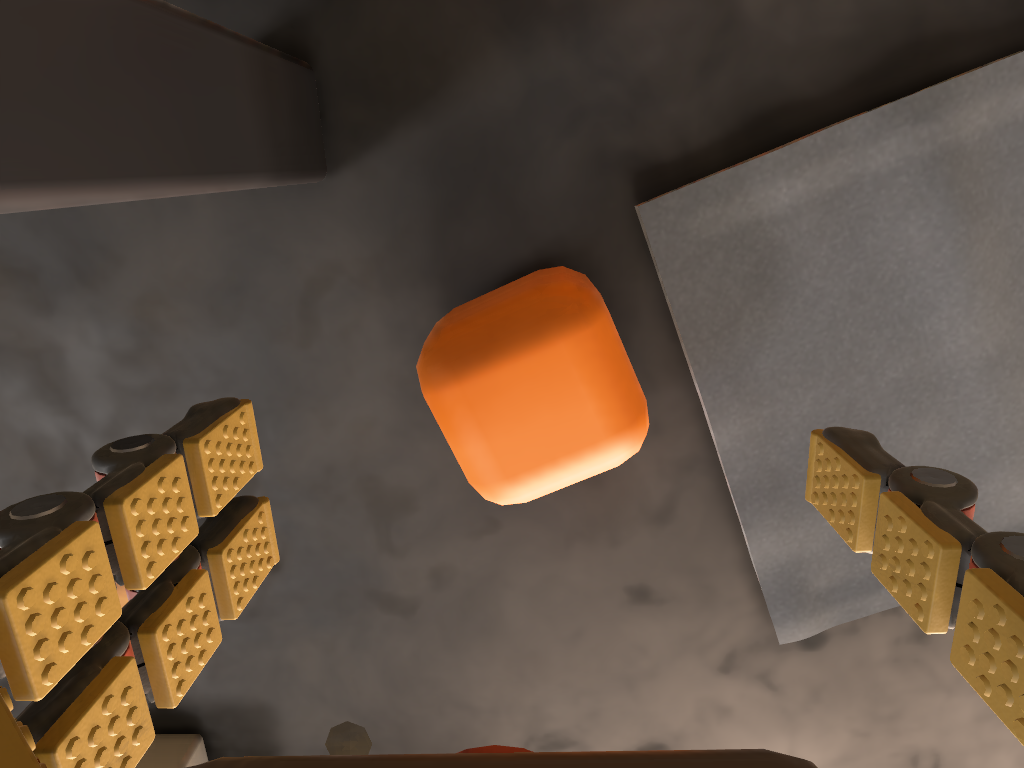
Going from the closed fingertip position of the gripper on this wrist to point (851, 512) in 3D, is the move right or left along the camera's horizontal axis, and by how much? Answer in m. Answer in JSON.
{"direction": "right", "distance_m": 0.066}

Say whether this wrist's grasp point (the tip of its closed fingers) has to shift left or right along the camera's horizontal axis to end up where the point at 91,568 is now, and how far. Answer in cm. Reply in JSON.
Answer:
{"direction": "left", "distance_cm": 7.0}

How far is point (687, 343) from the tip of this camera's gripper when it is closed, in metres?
0.091

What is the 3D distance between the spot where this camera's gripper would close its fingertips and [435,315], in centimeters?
8.9

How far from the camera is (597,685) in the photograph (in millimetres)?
284

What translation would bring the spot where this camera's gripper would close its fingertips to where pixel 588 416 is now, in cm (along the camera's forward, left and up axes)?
(2.1, -1.6, 1.2)

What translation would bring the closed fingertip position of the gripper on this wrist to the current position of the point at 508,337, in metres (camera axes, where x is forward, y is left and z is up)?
(0.016, 0.006, 0.034)

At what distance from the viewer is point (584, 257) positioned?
229 millimetres

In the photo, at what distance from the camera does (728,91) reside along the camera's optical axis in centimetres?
21.2

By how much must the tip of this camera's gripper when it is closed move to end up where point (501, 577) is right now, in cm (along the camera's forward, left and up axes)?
(10.2, 0.9, -5.5)

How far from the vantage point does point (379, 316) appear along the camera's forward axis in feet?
0.780

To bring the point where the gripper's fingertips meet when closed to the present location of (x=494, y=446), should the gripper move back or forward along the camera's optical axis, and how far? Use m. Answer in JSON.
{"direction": "forward", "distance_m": 0.024}

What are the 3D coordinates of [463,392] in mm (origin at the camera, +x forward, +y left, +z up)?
(187, 13, -2)

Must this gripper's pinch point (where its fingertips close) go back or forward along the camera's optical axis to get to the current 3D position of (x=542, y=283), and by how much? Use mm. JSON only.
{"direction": "forward", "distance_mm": 24}

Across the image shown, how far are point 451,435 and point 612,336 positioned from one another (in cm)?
5.4

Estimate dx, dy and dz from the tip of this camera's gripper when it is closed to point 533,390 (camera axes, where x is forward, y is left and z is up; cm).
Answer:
(1.9, -0.1, 2.0)

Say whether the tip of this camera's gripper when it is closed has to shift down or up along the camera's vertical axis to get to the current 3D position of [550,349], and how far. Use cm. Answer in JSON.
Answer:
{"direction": "up", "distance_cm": 3.1}

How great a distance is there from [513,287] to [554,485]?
6.1cm

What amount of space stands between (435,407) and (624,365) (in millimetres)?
55

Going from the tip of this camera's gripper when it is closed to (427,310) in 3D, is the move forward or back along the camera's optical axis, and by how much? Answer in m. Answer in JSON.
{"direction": "forward", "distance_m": 0.069}
